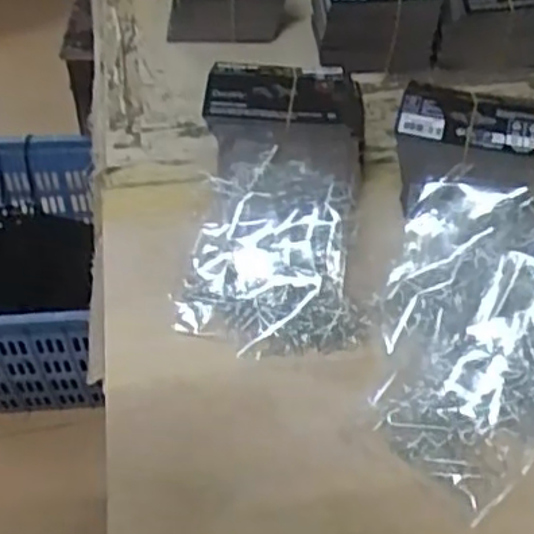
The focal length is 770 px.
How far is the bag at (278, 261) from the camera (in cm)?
50.8
